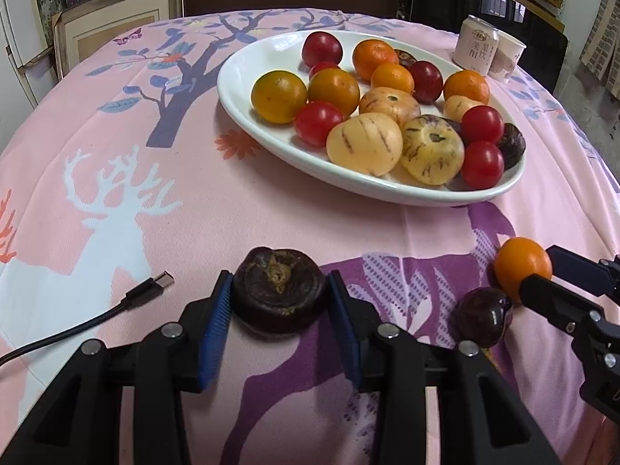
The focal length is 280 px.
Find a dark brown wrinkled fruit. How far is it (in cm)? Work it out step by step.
Position in the image: (279, 286)
Edge pixels: (232, 287), (321, 295)
Size in the image = √((321 - 232)² + (295 - 287)²) = 89 px
True size ≈ 3.6 cm
Distance from the camera = focal length · true size / size in the image = 280 · 3.6 / 89 = 11.3 cm
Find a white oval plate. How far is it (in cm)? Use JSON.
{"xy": [279, 51], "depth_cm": 24.0}
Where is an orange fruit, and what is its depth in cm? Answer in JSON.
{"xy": [371, 53], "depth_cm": 21.0}
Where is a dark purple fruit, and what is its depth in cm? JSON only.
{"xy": [483, 315], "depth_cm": 9.5}
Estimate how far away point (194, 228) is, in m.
0.145
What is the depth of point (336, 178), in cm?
12.5
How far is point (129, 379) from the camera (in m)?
0.063
